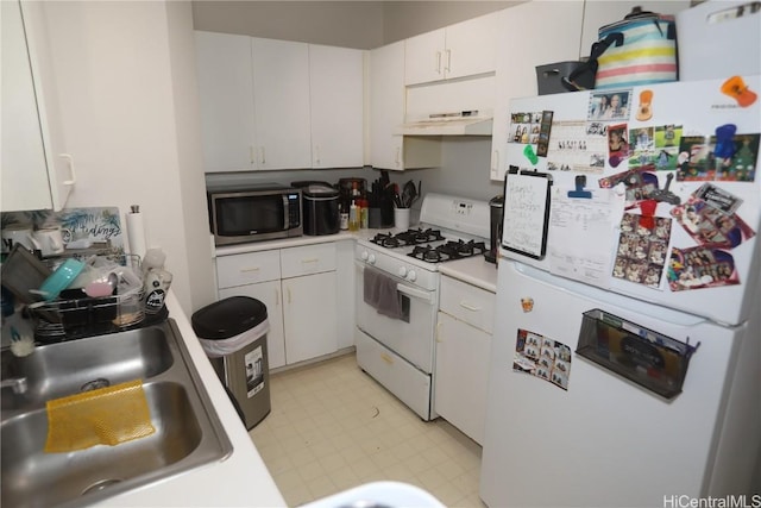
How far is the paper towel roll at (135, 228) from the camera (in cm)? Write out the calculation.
Edges: (134, 204), (141, 258)
True span ≈ 23.6 cm
Apparent span = √((141 - 134)² + (258 - 204)²) = 54 px
Focal length ≈ 450 px
Distance from the camera = focal length × true span / apparent span = 450 × 23.6 / 54 = 196.7 cm
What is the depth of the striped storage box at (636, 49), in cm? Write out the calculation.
Edges: (598, 58), (677, 57)
True span ≈ 22.3 cm
Apparent span = √((677 - 598)² + (58 - 57)²) = 79 px
Distance from the camera = focal length × true span / apparent span = 450 × 22.3 / 79 = 127.0 cm
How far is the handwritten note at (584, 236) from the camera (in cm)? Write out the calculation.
Edges: (587, 187), (587, 283)
True span ≈ 29.6 cm
Apparent span = 283 - 187 = 96 px
Distance from the camera = focal length × true span / apparent span = 450 × 29.6 / 96 = 138.8 cm
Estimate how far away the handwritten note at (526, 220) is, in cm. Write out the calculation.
Edges: (529, 171), (523, 256)
True span ≈ 29.9 cm
Apparent span = √((529 - 523)² + (256 - 171)²) = 85 px
Distance from the camera = focal length × true span / apparent span = 450 × 29.9 / 85 = 158.3 cm
